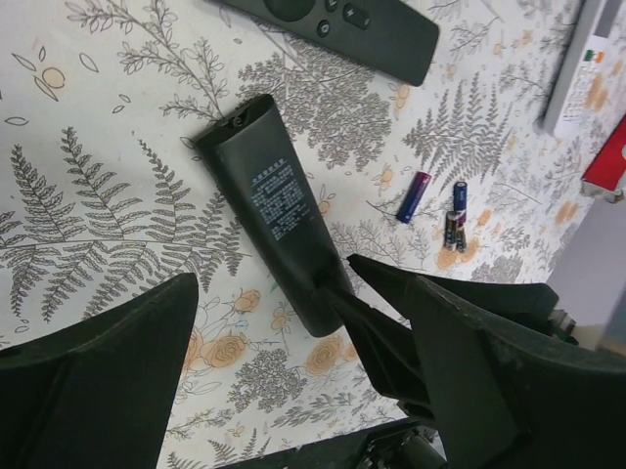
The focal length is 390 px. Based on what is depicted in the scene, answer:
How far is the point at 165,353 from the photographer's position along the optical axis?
0.12 meters

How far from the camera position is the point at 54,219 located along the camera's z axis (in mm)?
165

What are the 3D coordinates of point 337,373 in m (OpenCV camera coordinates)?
(0.031, 0.128, 0.362)

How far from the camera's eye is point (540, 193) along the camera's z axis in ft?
1.56

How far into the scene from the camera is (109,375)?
84mm

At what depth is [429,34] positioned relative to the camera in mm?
233

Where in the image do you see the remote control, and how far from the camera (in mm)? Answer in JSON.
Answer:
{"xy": [342, 24], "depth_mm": 195}

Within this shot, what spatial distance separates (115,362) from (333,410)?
0.34m

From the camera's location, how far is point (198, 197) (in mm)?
201

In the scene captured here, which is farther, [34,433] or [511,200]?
[511,200]

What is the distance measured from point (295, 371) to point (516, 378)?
265mm

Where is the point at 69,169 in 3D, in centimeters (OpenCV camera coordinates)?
(-10.0, -2.9, 16.1)

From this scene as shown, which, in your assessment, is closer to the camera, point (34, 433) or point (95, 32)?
point (34, 433)

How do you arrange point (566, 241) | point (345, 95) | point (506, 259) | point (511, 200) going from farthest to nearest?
point (566, 241), point (506, 259), point (511, 200), point (345, 95)

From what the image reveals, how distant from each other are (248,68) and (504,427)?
0.18m

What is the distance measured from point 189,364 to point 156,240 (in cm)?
9.4

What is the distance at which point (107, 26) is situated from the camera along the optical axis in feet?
0.48

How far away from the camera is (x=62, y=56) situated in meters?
0.14

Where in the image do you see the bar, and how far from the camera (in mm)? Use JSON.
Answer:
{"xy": [279, 211], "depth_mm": 217}
